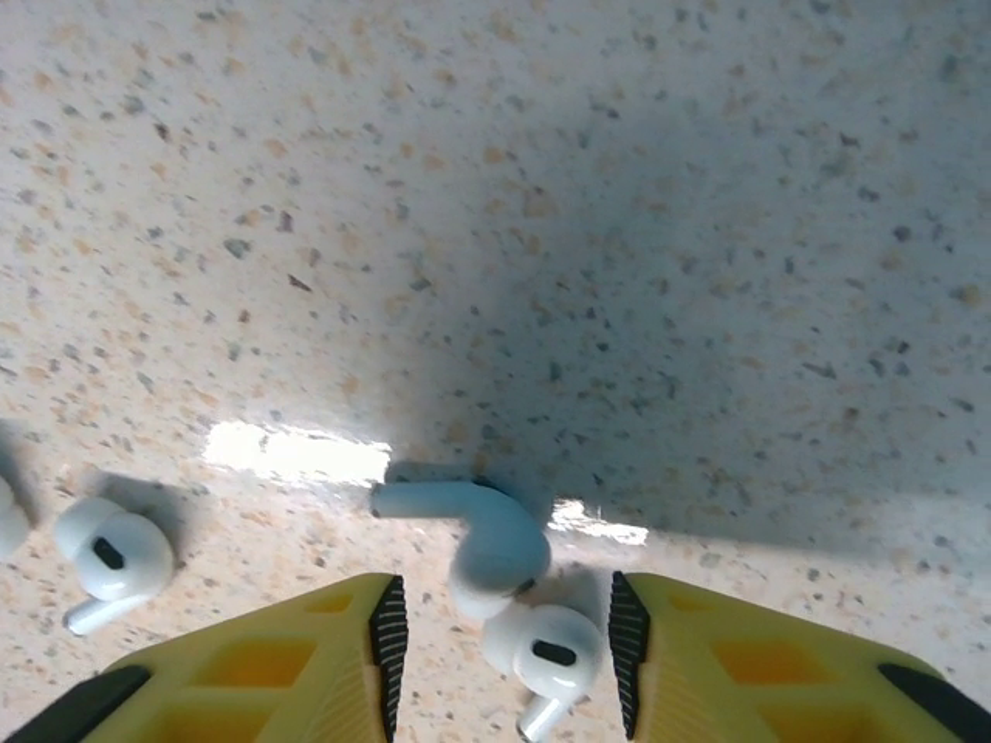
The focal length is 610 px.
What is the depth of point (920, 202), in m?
0.086
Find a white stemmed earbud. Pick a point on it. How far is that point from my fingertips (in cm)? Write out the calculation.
Where the fingertips would meet: at (506, 602), depth ≈ 9.3 cm
White stemmed earbud: at (552, 646), depth ≈ 10.0 cm
Forward = object depth − fingertip depth = 10.0 − 9.3 = 0.7 cm
Right of the fingertips ≈ 0.8 cm
Down from the fingertips ≈ 1.0 cm
Straight-line distance = √(forward² + right² + down²) = √(0.7² + 0.8² + 1.0²) = 1.5 cm
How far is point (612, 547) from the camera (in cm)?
10.9
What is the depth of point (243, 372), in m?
0.108
